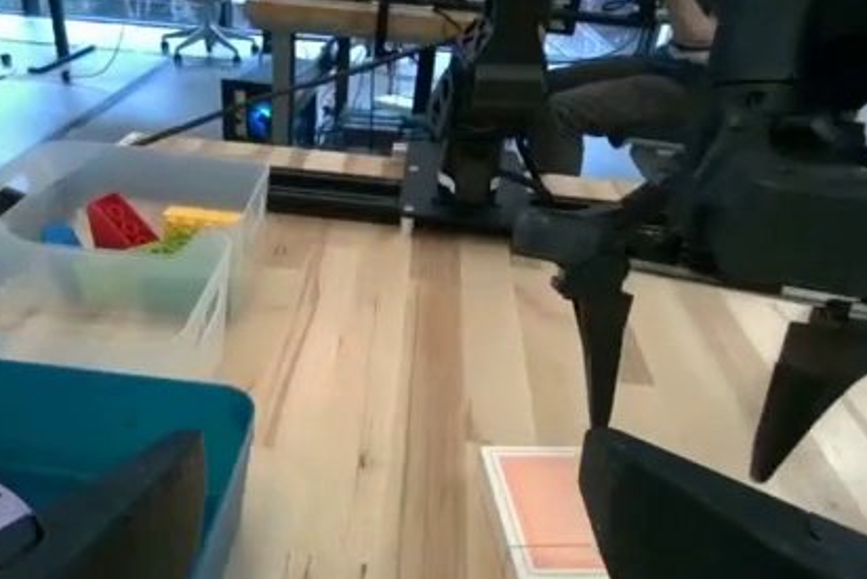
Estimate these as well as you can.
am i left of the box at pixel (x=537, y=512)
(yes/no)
Yes.

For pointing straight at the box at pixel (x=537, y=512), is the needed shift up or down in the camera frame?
Down.

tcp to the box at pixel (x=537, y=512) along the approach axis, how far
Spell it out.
Nineteen centimetres.

